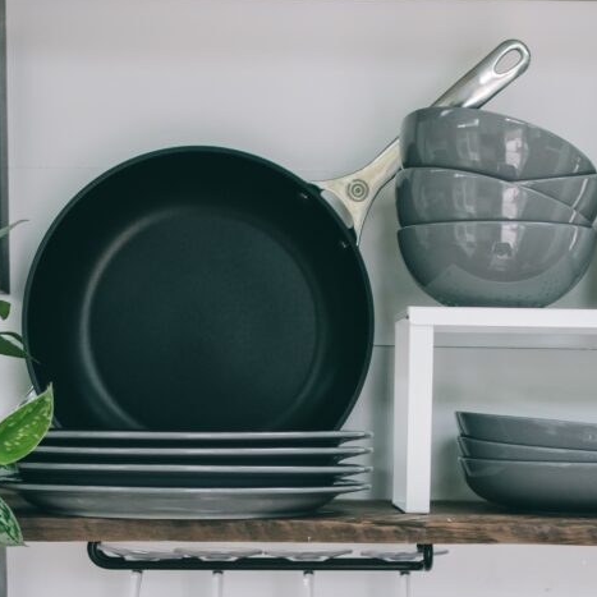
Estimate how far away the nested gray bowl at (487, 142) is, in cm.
104.6
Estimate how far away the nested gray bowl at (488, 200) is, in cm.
104.8
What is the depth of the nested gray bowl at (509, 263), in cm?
105.5
